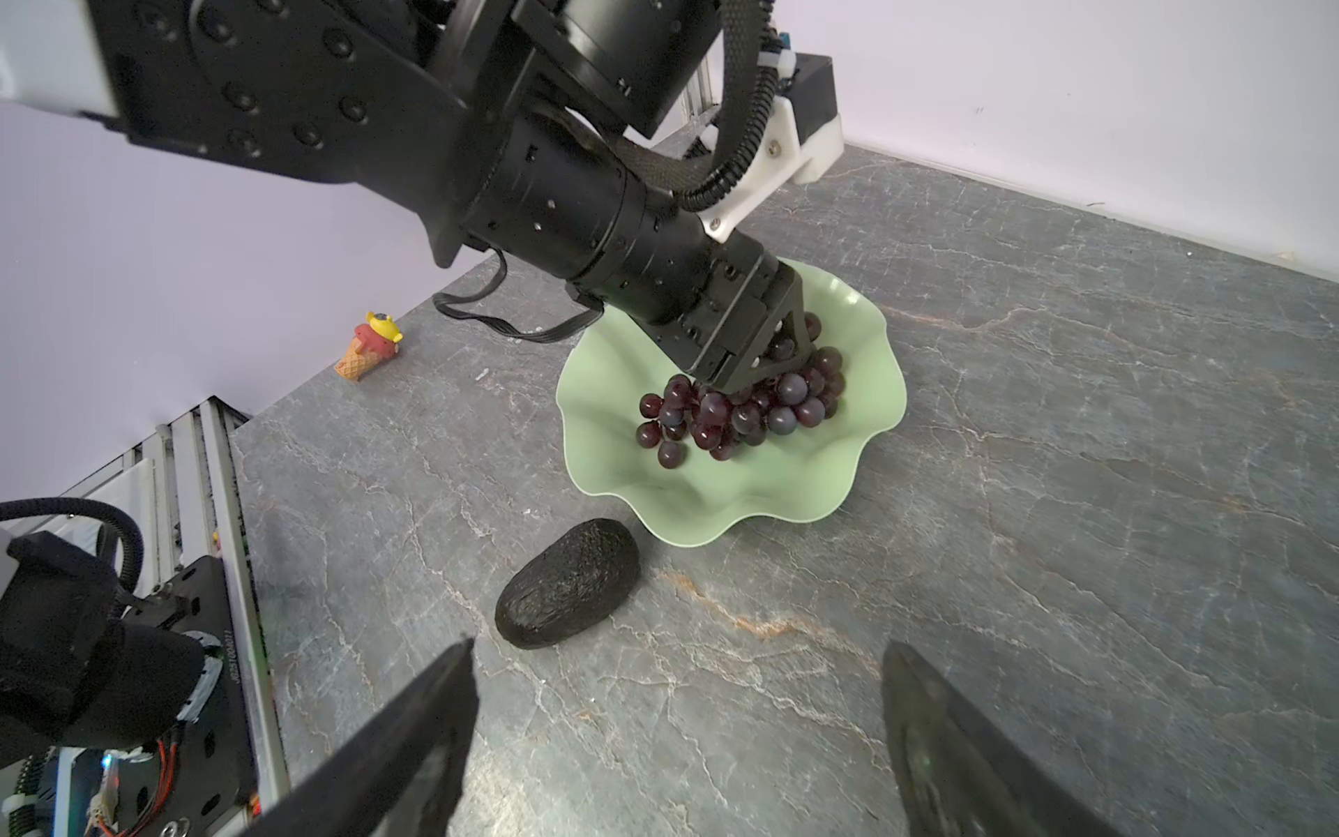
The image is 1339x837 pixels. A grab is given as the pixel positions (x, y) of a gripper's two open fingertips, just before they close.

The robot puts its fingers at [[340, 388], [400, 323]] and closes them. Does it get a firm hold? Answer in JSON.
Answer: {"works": true}

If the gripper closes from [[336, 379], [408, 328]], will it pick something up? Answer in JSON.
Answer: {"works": true}

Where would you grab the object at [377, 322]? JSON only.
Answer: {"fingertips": [[335, 378], [410, 331]]}

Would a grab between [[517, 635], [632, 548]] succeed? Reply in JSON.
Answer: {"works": false, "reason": "too_narrow"}

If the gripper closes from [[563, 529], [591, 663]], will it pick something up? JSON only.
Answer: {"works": true}

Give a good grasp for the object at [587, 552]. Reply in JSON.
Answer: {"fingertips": [[543, 544], [613, 652]]}

